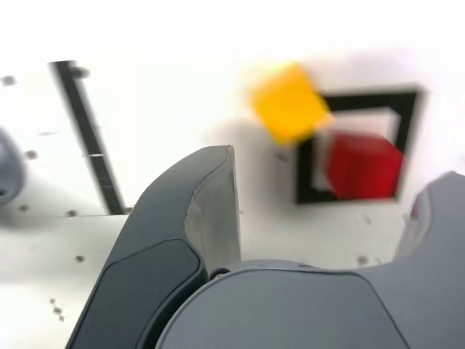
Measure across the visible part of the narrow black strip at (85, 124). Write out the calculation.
Real size ≈ 14.8 cm
Edge pixels: (61, 61), (120, 214)
Size in pixels = √((120 − 61)² + (214 − 61)²) = 164 px
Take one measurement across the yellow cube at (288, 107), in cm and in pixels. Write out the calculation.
Real size ≈ 3.8 cm
Edge pixels: (263, 123), (314, 91)
Size in pixels = √((314 − 263)² + (123 − 91)²) = 60 px
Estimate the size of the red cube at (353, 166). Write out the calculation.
Real size ≈ 5.2 cm
Edge pixels: (328, 165), (400, 169)
Size in pixels = √((400 − 328)² + (169 − 165)²) = 72 px
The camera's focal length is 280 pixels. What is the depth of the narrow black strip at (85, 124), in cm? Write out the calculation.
Distance = focal length × real size / size in pixels = 280 × 14.8 / 164 = 25.3 cm
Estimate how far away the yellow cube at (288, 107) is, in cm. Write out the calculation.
Distance = focal length × real size / size in pixels = 280 × 3.8 / 60 = 17.7 cm
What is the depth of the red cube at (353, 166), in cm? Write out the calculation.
Distance = focal length × real size / size in pixels = 280 × 5.2 / 72 = 20.2 cm
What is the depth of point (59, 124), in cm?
24.5
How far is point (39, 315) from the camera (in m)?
0.388
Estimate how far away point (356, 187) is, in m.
0.209
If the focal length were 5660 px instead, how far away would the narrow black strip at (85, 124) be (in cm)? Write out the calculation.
Distance = focal length × real size / size in pixels = 5660 × 14.8 / 164 = 510.8 cm
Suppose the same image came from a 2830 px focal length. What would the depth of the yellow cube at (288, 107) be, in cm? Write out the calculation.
Distance = focal length × real size / size in pixels = 2830 × 3.8 / 60 = 179.2 cm
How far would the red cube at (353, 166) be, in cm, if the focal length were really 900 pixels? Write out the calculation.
Distance = focal length × real size / size in pixels = 900 × 5.2 / 72 = 65.0 cm
